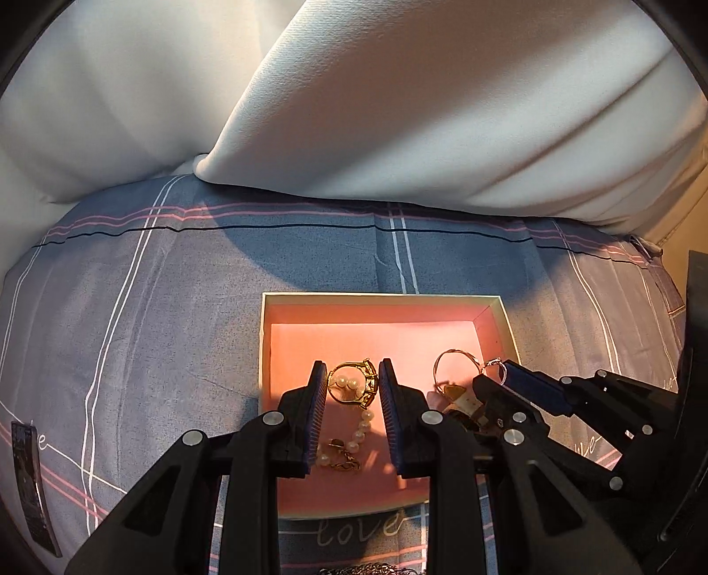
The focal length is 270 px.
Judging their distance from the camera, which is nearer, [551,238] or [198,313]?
[198,313]

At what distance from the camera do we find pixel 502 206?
237 millimetres

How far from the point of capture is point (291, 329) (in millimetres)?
223

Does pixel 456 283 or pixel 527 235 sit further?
pixel 527 235

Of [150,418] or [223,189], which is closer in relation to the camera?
[150,418]

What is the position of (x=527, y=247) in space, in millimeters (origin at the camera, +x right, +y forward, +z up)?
(241, 317, 70)

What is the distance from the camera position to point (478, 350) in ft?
0.796

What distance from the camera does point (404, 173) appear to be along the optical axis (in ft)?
0.655

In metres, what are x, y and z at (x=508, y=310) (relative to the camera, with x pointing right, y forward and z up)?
(0.171, 0.265, -0.014)

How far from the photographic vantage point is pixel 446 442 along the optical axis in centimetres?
6.7

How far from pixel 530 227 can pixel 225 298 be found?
0.424 meters

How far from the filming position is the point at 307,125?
0.132 meters

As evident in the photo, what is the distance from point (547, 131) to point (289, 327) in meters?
0.255

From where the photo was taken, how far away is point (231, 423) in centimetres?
17.5

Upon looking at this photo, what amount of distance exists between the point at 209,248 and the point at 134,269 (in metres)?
0.100

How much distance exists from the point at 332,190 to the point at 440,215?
147 millimetres

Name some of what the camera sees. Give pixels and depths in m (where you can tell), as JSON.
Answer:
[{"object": "open box", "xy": [496, 305], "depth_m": 0.222}, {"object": "pearl bracelet", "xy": [361, 431]}, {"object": "silver chain", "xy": [372, 569]}, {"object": "gold ring", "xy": [354, 382]}, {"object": "grey-blue checked bedsheet", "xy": [155, 309], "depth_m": 0.215}]

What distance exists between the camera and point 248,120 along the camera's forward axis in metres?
0.114
